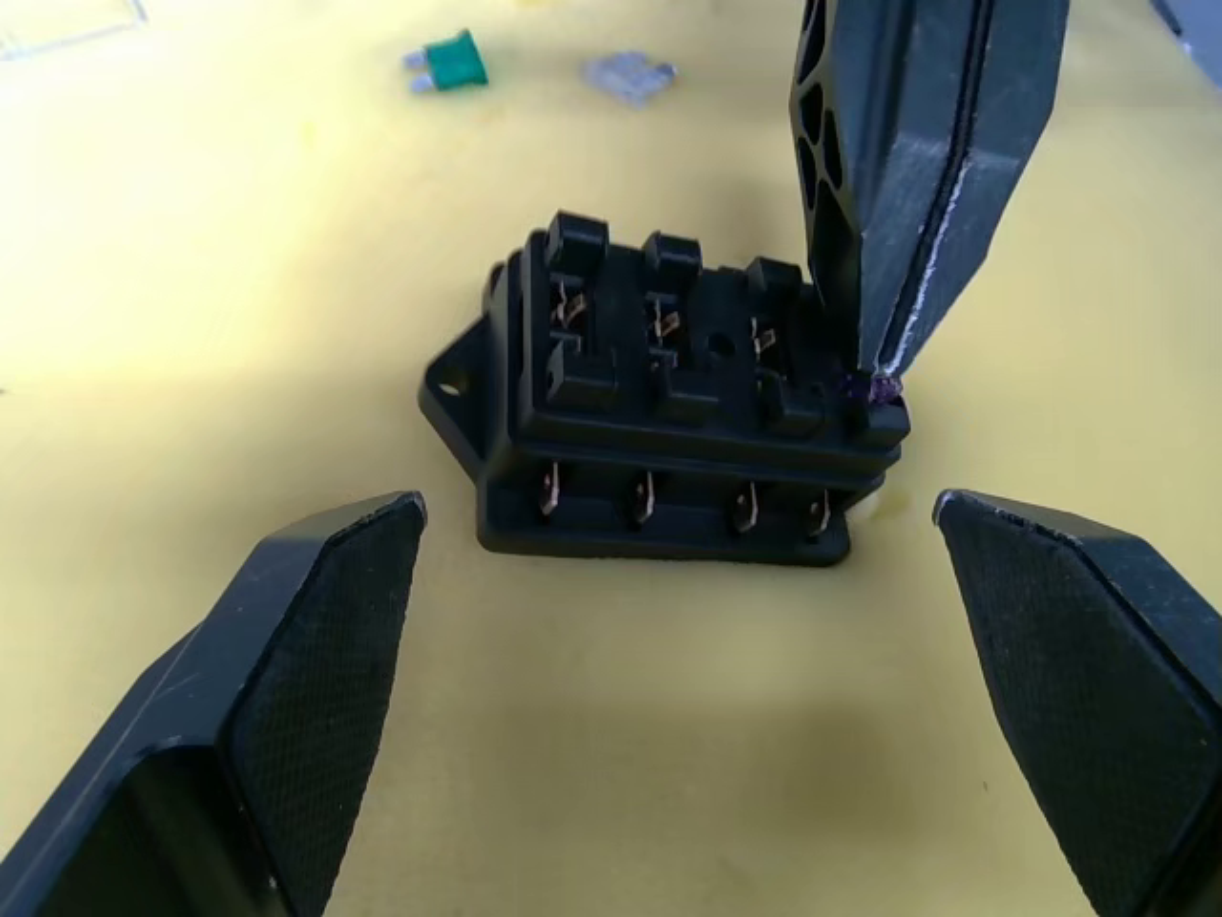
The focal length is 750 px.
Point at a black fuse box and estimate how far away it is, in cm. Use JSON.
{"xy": [642, 402], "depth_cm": 10.8}
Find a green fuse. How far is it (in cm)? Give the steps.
Pixel: (451, 65)
Edge pixels: (412, 80), (478, 55)
Span in the image = sqrt((478 - 412)^2 + (80 - 55)^2) = 71 px
Physical span ≈ 1.8 cm
Distance from the camera = focal length * physical span / span in the image = 750 * 1.8 / 71 = 19.0 cm
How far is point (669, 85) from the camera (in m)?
0.196
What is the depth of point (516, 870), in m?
0.096
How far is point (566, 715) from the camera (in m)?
0.108
